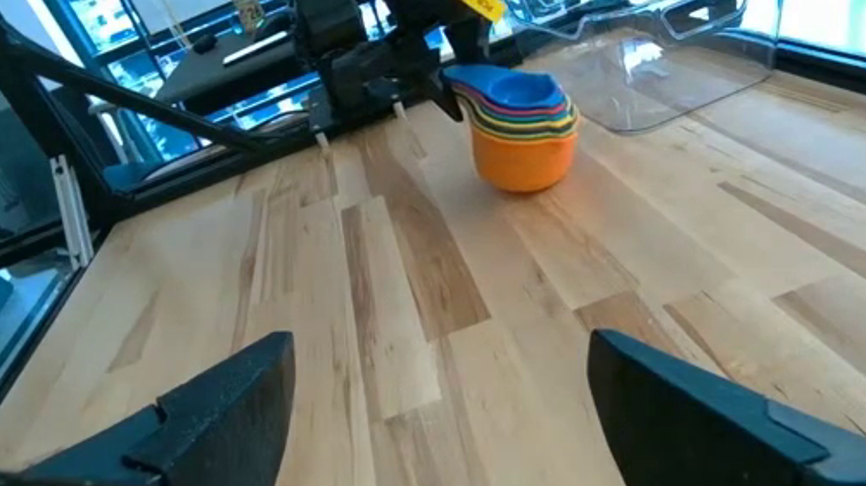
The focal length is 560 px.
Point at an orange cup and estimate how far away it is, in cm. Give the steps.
Position in the image: (524, 166)
Edge pixels: (475, 160), (571, 163)
Apparent size = √((571 − 475)² + (163 − 160)²) = 96 px
True size ≈ 7.6 cm
Depth = focal length × true size / apparent size = 560 × 7.6 / 96 = 44.3 cm
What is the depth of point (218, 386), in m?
0.079
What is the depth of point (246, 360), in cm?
9.0
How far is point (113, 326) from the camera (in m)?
0.517
